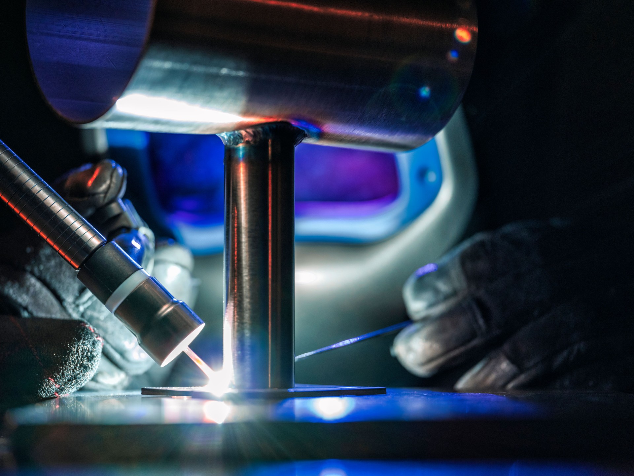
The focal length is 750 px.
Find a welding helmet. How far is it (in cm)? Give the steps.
Location: (330, 230)
Endpoints: (130, 198), (454, 242)
Apparent span = √((454 − 130)² + (242 − 198)²) = 327 px
True span ≈ 23.9 cm
Distance = focal length × true span ÷ apparent span = 750 × 23.9 ÷ 327 = 54.8 cm
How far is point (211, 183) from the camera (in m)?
0.56
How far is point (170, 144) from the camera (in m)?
0.55
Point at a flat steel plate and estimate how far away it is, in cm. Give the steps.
Location: (262, 393)
Endpoints: (141, 393), (384, 391)
Apparent span = √((384 − 141)² + (393 − 391)²) = 243 px
True span ≈ 9.9 cm
Distance = focal length × true span ÷ apparent span = 750 × 9.9 ÷ 243 = 30.6 cm
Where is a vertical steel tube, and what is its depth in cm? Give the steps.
Location: (259, 256)
Endpoints: (259, 387), (261, 126)
Apparent span = √((261 − 259)² + (387 − 126)²) = 261 px
True span ≈ 11.0 cm
Distance = focal length × true span ÷ apparent span = 750 × 11.0 ÷ 261 = 31.6 cm
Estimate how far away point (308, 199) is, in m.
0.57
